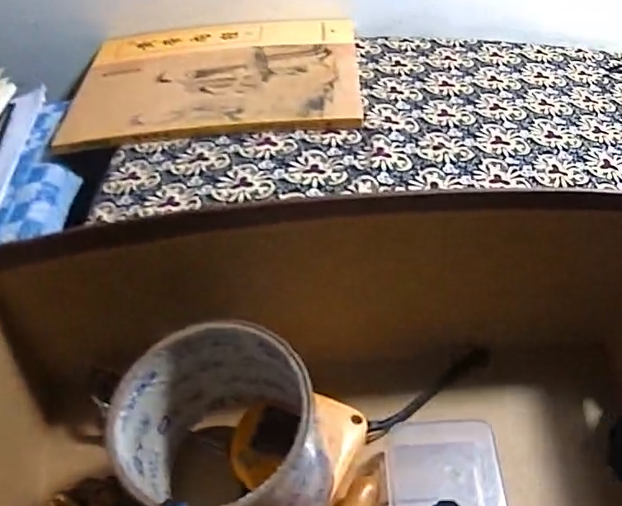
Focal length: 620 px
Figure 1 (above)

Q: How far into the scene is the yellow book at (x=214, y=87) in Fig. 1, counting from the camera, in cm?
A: 50.7 centimetres.
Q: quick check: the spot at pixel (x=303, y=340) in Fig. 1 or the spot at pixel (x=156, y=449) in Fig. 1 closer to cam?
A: The spot at pixel (x=156, y=449) in Fig. 1.
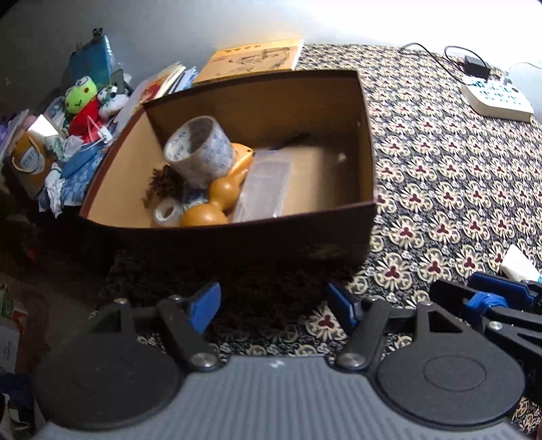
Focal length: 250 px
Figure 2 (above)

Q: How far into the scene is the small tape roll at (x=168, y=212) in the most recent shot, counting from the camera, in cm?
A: 33.5 centimetres.
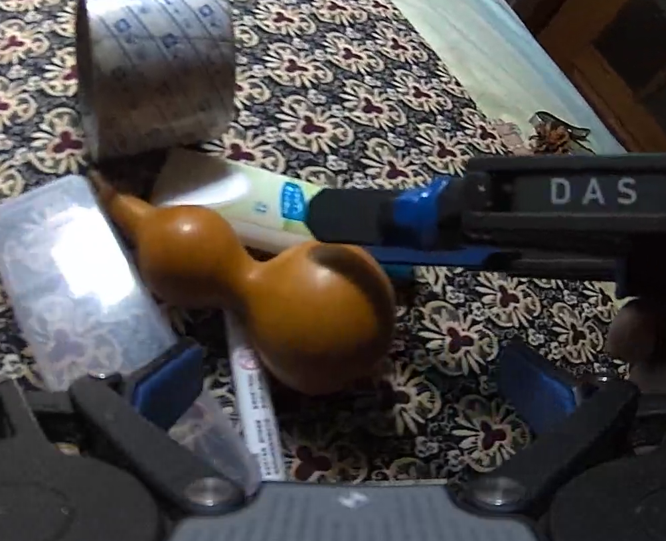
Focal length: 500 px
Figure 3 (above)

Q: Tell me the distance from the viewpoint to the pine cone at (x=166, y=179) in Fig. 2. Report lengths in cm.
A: 32.3 centimetres.
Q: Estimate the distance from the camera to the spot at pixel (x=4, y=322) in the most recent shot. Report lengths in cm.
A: 16.8 centimetres.
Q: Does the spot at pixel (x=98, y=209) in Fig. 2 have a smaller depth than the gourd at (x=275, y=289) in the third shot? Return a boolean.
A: False
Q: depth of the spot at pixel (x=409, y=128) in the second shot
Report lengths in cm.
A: 33.1 centimetres.
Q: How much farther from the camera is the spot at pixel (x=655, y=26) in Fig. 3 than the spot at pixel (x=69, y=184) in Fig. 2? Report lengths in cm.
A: 49.8 centimetres.
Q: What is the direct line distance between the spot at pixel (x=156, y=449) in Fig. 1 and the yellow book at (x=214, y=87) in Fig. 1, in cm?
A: 34.1 centimetres.
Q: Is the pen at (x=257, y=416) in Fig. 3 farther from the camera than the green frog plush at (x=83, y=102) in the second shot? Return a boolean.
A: False
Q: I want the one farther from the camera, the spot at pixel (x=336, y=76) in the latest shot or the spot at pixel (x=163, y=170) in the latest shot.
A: The spot at pixel (x=336, y=76) in the latest shot.
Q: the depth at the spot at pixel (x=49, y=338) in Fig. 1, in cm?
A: 27.5 centimetres.
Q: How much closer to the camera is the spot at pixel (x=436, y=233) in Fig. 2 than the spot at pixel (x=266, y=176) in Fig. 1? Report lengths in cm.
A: 18.5 centimetres.
